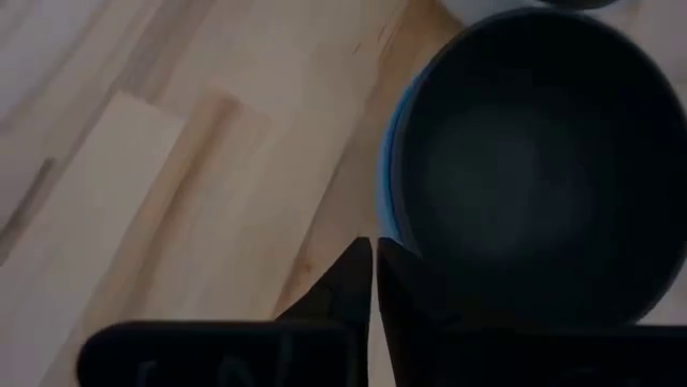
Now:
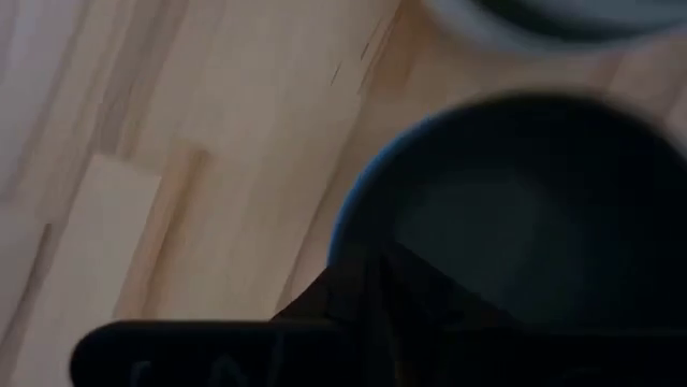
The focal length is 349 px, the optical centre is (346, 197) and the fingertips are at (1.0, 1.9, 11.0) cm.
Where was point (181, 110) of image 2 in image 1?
[214, 63]
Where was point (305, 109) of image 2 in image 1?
[328, 74]
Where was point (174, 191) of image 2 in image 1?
[196, 137]
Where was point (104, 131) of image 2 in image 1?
[132, 74]
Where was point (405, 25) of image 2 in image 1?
[414, 13]
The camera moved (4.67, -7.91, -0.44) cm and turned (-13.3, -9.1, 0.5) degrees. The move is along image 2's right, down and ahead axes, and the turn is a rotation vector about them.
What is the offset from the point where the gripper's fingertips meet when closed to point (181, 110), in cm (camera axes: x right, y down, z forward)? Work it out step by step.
Match in image 1: (214, 63)
Lens distortion: small
Without the rotation = (214, 63) rotated by (13.3, 9.1, -0.5) degrees = (261, -30)
Disparity in y = -30 − 110 = -140 px
Pixels from centre = -30 − 197 = -227 px
Depth = (focal length × move down − pixels from centre × move ahead) ÷ disparity = (349 × (-7.91) − (-227) × (-0.44)) ÷ (-140) = (-2760.59 − 99.88) ÷ (-140) = -2860.47 ÷ (-140) = 20.4 cm
Right of the camera = (x − centre x) × depth ÷ focal length = (181 − 346) × 20.4 ÷ 349 = -9.6 cm
Down from the camera = (y − centre y) × depth ÷ focal length = (110 − 197) × 20.4 ÷ 349 = -5.1 cm
Offset = (right, down, depth) − fingertips = (-9.6, -5.1, 20.4) − (1.0, 1.9, 11.0) = (-10.6, -7.0, 9.4) cm
Between the fingers? no
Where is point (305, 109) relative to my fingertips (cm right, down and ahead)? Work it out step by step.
Match in image 1: (328, 74)
Lens distortion: small
Without the rotation = (328, 74) rotated by (13.3, 9.1, -0.5) degrees = (383, -28)
Disparity in y = -28 − 109 = -137 px
Pixels from centre = -28 − 197 = -225 px
Depth = (focal length × move down − pixels from centre × move ahead) ÷ disparity = (349 × (-7.91) − (-225) × (-0.44)) ÷ (-137) = (-2760.59 − 99) ÷ (-137) = -2859.59 ÷ (-137) = 20.9 cm
Right of the camera = (x − centre x) × depth ÷ focal length = (305 − 346) × 20.9 ÷ 349 = -2.5 cm
Down from the camera = (y − centre y) × depth ÷ focal length = (109 − 197) × 20.9 ÷ 349 = -5.3 cm
Offset = (right, down, depth) − fingertips = (-2.5, -5.3, 20.9) − (1.0, 1.9, 11.0) = (-3.5, -7.2, 9.9) cm
Between the fingers? no
